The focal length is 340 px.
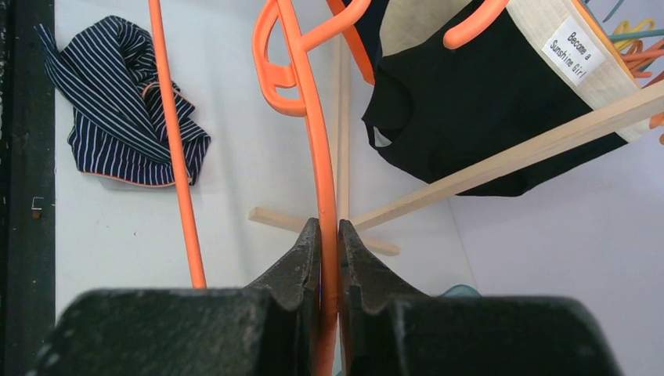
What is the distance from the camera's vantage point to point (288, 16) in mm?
136

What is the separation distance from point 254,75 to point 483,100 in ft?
1.238

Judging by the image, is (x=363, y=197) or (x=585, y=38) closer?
(x=585, y=38)

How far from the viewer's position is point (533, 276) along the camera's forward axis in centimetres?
65.2

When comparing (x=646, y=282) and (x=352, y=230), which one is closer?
(x=352, y=230)

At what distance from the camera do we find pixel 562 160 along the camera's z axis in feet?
1.125

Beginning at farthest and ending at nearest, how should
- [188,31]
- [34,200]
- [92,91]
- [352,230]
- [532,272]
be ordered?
[532,272] → [188,31] → [92,91] → [34,200] → [352,230]

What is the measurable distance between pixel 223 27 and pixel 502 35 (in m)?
0.450

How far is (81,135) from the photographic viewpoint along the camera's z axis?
13.86 inches

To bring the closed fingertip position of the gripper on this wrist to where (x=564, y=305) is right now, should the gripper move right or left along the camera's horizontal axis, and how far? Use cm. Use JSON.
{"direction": "right", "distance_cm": 2.6}

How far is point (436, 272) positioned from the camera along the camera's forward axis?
2.114ft

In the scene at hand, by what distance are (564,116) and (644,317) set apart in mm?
443

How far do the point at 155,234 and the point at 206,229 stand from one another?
0.188ft

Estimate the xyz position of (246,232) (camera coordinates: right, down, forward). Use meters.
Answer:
(-0.117, 0.058, 0.446)

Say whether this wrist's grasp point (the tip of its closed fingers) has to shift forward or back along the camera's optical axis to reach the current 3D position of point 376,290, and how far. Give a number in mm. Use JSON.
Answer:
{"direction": "back", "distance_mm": 74}

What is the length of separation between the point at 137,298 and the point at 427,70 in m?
0.291

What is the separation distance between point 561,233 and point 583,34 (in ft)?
1.540

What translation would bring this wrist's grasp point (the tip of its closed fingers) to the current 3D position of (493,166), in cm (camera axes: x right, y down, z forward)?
(15.3, -3.8, 17.1)

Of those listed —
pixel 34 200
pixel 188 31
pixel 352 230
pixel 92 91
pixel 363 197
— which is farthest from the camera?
pixel 363 197

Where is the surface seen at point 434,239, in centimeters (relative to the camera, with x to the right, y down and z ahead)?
(20.2, 10.3, 67.9)

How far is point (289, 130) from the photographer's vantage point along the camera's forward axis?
55.2cm

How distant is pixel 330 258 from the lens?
10.0 centimetres

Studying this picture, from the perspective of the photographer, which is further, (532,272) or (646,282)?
(532,272)

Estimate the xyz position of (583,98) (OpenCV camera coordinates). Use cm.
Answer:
(21.7, -7.8, 29.1)

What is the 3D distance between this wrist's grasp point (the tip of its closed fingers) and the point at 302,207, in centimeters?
36.8

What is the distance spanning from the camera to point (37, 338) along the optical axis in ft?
0.974

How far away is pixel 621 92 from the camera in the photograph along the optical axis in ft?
0.962
